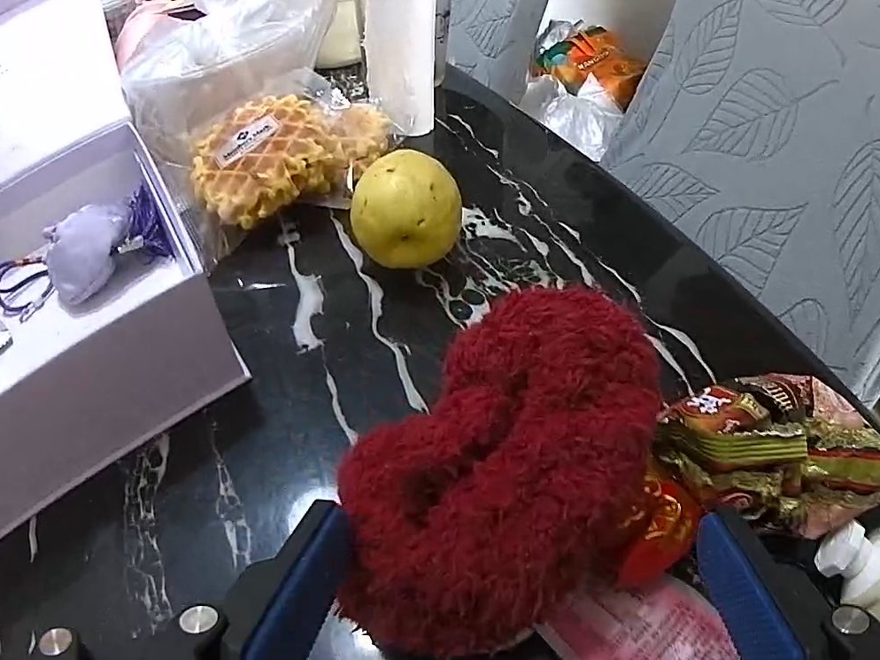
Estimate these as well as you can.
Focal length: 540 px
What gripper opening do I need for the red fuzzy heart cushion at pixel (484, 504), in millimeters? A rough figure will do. I'd estimate 53 mm.
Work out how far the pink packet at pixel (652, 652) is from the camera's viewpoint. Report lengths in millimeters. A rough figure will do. Close to 141 mm.
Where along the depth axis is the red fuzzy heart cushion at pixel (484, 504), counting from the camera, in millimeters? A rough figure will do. Roughly 117 mm from the viewpoint.
